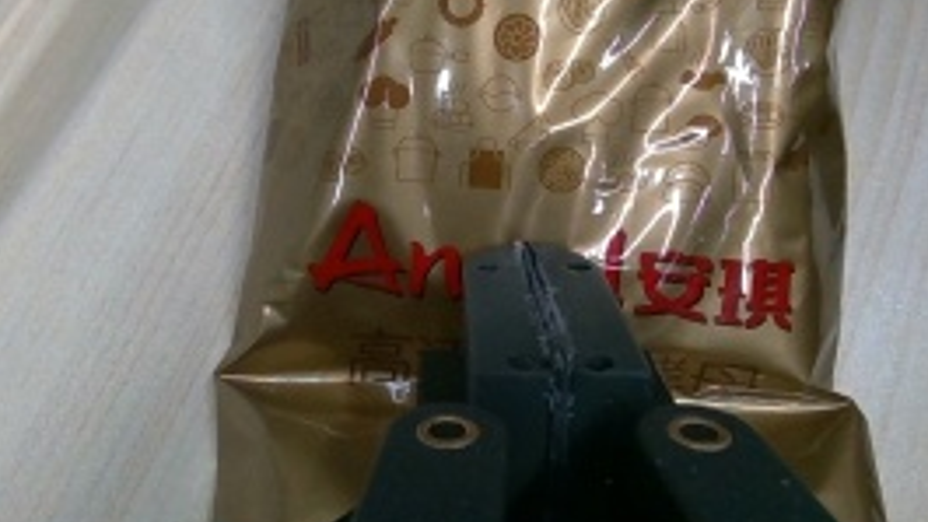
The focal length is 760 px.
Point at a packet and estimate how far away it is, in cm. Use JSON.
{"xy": [555, 85], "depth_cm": 9.3}
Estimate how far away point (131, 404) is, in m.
0.11
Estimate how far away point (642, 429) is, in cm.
7.0
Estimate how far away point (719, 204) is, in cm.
9.1
